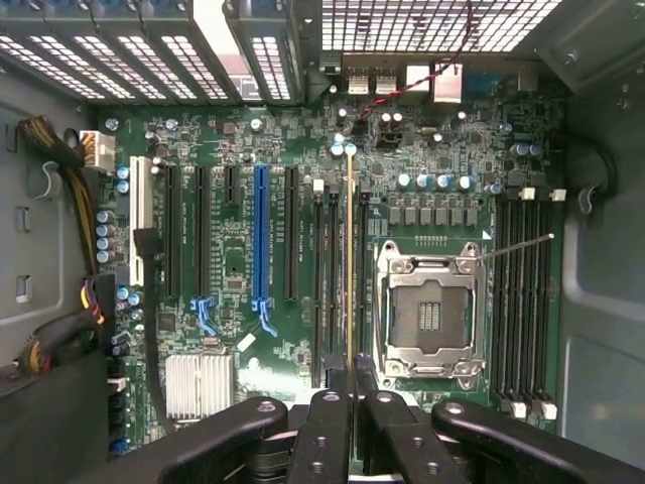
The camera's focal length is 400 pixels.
1. is the spot at (122, 438) closer than 100 millimeters to the camera
Reply YES or NO.
NO
2. Tell me the distance from the viewpoint to the spot at (53, 67). Give it in mm.
210 millimeters
3. Which is more close to camera, the spot at (72, 164) or the spot at (162, 171)?
The spot at (72, 164)
4. If I'm looking through this camera, how far away is the spot at (177, 465) (mm)?
77 millimeters
5. Find the distance between the spot at (438, 333) and the camera. Give it in mm.
273 millimeters
6. Estimate the distance from the camera to the spot at (543, 182). Give it in mm.
268 millimeters
7. What distance separates the spot at (122, 438) from the spot at (53, 67) (mm)?
241 millimeters
